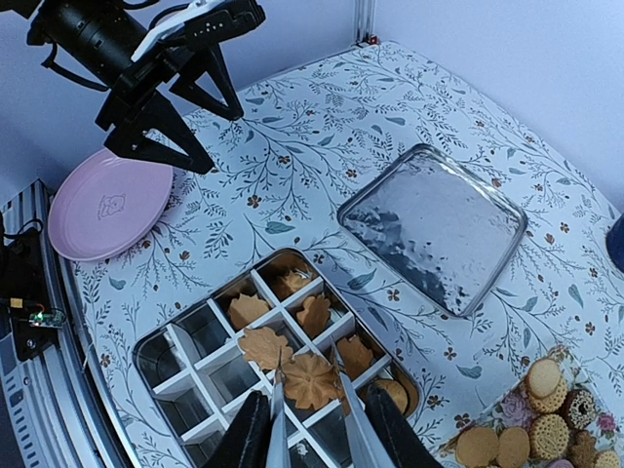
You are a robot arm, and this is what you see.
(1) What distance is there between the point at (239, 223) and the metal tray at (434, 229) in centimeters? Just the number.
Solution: 22.3
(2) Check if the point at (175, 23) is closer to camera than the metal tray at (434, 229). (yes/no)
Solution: yes
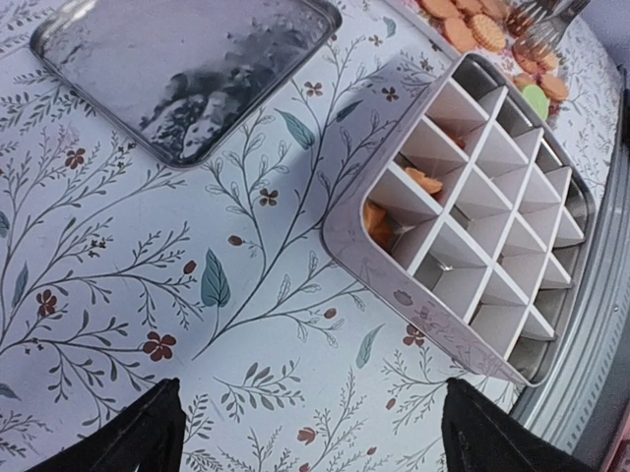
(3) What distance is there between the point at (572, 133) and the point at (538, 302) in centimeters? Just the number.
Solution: 25.3
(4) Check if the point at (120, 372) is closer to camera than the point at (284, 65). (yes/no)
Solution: yes
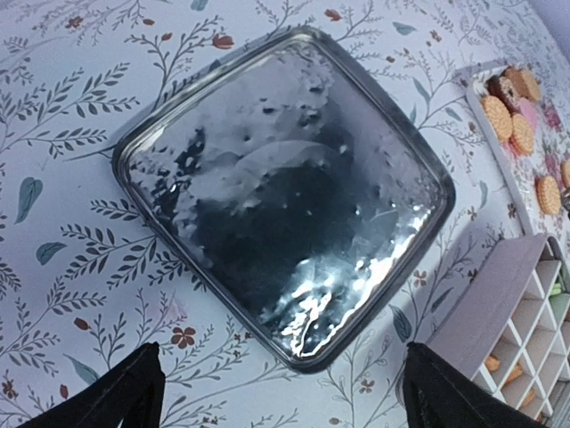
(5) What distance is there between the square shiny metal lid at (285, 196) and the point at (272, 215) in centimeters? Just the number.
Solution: 1.5
